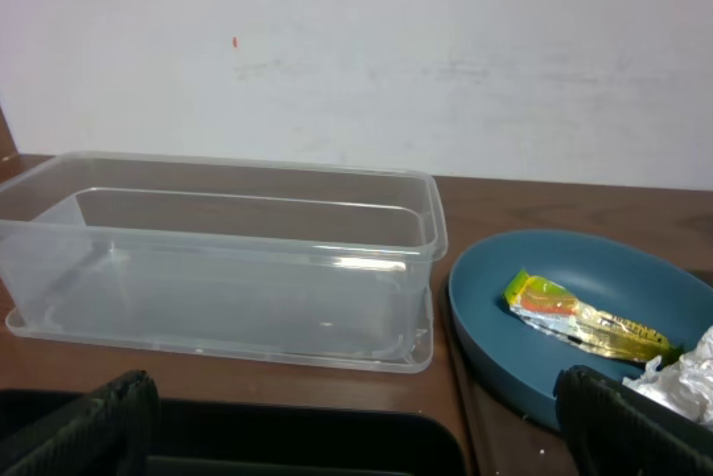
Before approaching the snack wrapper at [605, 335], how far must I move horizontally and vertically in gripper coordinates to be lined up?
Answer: Move 189 millimetres to the right and 134 millimetres down.
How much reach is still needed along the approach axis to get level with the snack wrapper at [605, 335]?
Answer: 186 millimetres.
